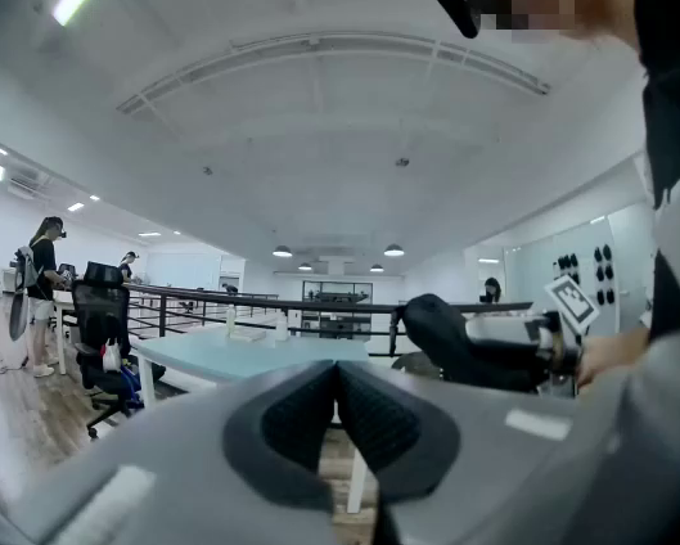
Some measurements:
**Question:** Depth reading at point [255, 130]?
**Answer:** approximately 8.3 feet

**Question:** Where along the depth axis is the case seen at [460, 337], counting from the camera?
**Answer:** approximately 0.6 feet

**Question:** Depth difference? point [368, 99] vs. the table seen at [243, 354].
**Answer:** approximately 3.7 feet

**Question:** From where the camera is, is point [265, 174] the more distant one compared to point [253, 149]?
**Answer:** yes

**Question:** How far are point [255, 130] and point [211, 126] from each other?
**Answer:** approximately 2.5 feet

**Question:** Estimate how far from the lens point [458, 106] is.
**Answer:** approximately 6.2 feet

